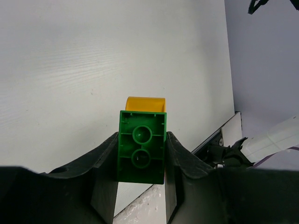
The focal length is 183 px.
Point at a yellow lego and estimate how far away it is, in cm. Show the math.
Location: (145, 103)
Edge pixels: (126, 103), (165, 104)
Apparent span = √((165 − 126)² + (104 − 103)²) = 39 px
Actual span ≈ 3.2 cm
Distance from the camera = focal length × actual span ÷ apparent span = 183 × 3.2 ÷ 39 = 15.0 cm
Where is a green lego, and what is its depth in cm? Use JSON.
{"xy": [142, 153], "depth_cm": 12.8}
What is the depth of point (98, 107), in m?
0.342
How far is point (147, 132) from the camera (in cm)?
13.1
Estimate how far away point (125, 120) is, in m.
0.133
